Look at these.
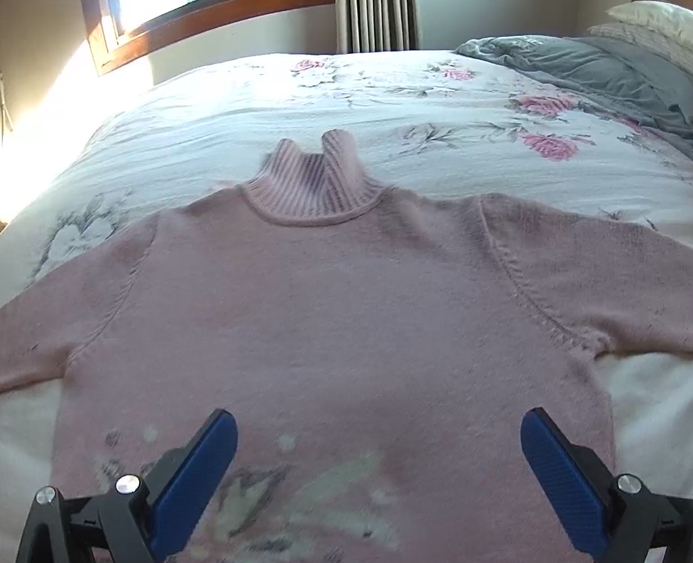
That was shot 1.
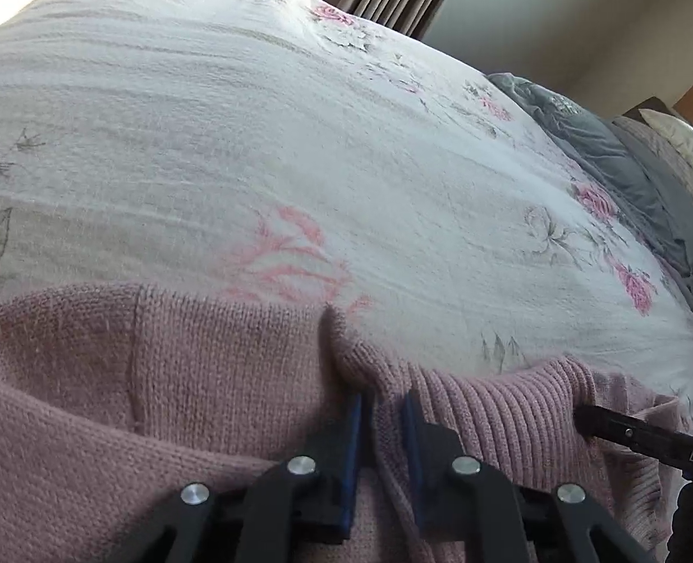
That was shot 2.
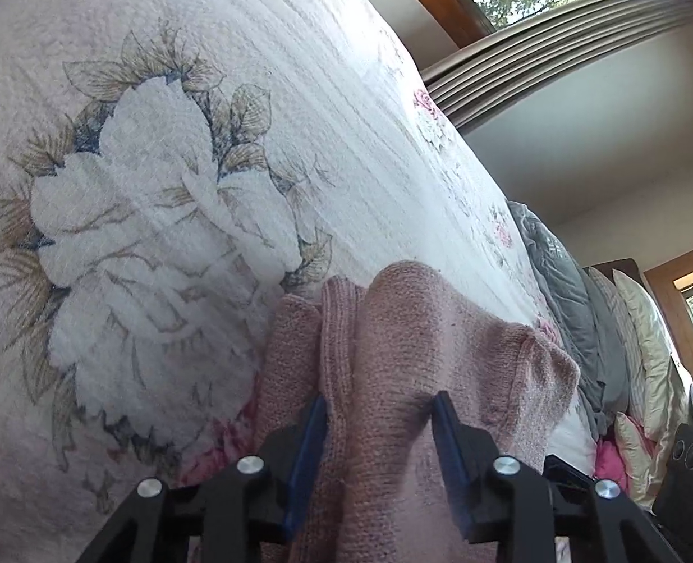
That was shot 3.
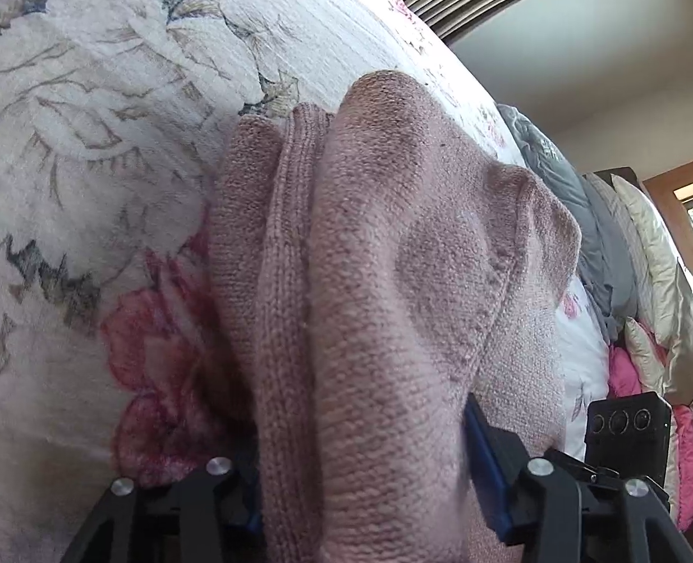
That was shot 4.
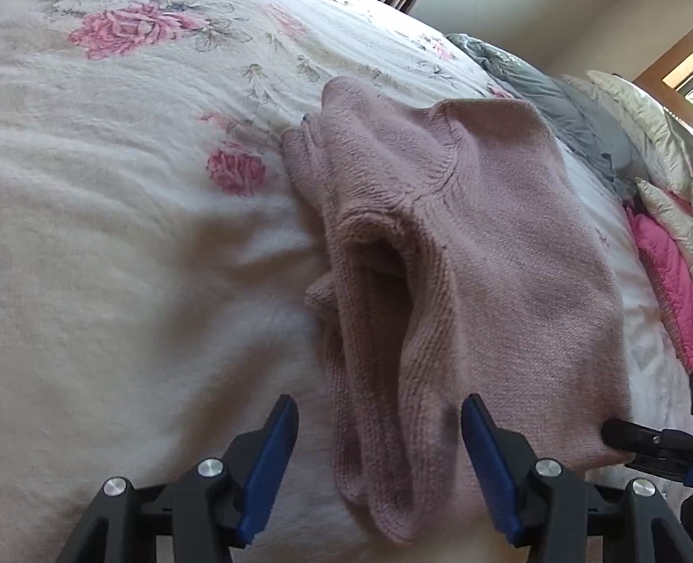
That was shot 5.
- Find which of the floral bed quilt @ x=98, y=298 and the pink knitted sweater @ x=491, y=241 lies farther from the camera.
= pink knitted sweater
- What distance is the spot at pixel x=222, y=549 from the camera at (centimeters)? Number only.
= 4.9
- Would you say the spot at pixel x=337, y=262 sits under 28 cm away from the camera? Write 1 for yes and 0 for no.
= 1
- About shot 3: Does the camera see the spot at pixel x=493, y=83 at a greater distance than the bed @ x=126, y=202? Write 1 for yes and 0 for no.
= 1
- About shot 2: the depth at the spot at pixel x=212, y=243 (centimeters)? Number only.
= 13.0
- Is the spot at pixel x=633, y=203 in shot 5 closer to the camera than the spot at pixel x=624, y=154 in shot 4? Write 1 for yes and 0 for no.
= 1
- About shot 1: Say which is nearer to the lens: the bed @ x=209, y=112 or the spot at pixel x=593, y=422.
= spot at pixel x=593, y=422
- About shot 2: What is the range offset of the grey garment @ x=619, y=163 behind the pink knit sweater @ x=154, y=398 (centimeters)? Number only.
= 56.9
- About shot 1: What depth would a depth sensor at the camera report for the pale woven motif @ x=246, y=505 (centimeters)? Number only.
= 17.8
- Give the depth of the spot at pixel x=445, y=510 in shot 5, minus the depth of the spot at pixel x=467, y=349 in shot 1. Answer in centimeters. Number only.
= -13.8
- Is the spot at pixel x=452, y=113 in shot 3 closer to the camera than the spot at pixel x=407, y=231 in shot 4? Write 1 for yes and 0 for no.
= 0
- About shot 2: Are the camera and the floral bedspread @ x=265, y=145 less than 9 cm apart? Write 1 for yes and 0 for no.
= 0
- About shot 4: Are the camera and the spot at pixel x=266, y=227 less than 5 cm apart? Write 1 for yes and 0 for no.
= 0
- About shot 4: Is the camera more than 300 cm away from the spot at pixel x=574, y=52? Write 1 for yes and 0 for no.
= 0
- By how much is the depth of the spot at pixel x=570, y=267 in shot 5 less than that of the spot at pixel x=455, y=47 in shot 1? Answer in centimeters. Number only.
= 121.0
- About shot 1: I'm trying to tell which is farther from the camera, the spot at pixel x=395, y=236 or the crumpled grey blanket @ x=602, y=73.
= crumpled grey blanket @ x=602, y=73
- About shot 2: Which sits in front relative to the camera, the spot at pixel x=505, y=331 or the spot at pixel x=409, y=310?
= spot at pixel x=409, y=310
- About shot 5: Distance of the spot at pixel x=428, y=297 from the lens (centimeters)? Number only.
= 11.4
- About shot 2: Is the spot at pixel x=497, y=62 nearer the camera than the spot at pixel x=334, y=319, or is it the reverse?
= spot at pixel x=334, y=319
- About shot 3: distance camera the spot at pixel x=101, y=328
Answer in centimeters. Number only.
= 8.9
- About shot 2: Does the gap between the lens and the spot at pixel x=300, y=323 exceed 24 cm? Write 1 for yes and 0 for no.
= 0
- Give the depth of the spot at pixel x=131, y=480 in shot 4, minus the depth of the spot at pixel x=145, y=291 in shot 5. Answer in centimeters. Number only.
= -4.9
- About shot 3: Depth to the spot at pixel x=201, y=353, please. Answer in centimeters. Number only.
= 11.8
